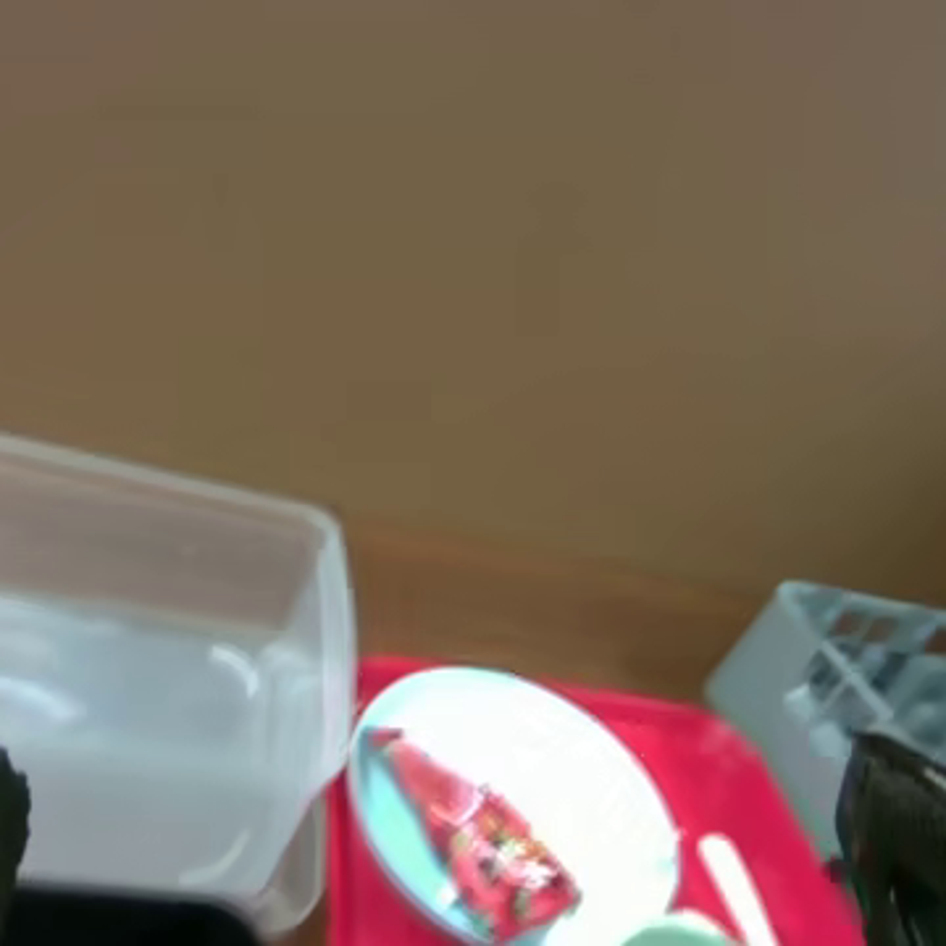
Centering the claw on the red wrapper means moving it 3.9 cm right and 27.1 cm down.
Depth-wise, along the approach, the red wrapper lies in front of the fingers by 20.0 cm.
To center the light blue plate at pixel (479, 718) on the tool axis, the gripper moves 2.8 cm right and 29.0 cm down.
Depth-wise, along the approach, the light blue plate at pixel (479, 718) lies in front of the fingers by 33.0 cm.
